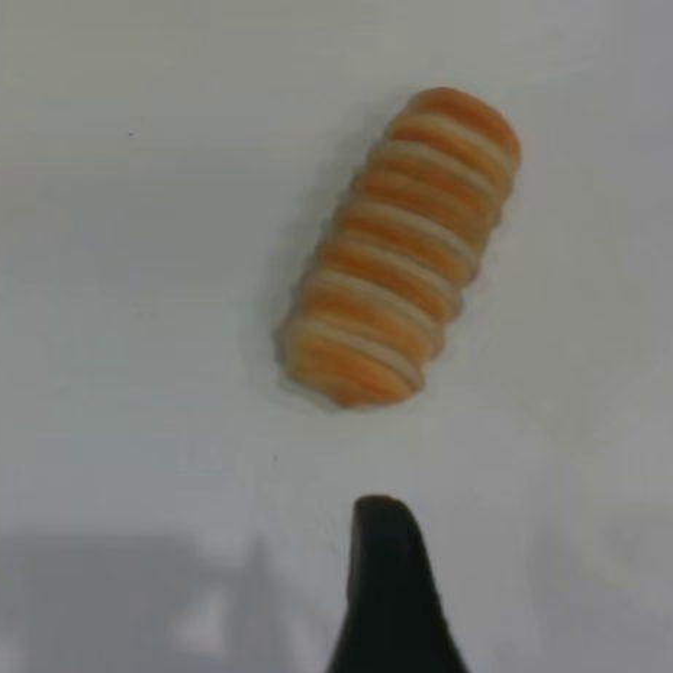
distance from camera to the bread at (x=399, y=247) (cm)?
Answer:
roughly 31.5 cm
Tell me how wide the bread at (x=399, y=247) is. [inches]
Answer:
roughly 2.2 in
